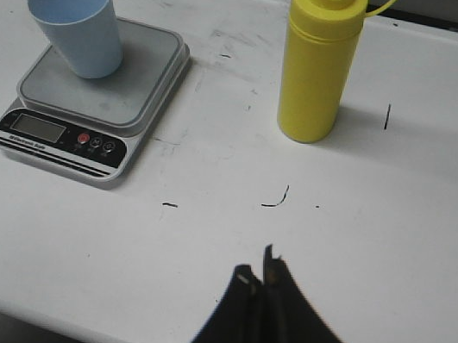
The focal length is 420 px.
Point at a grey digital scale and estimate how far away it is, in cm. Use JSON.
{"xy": [75, 127], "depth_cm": 44.2}
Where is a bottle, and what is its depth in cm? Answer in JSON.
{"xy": [328, 10], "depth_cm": 32.4}
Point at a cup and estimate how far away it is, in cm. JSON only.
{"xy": [88, 40], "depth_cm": 40.0}
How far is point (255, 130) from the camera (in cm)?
47.1
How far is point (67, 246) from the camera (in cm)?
39.9
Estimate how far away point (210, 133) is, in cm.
46.9
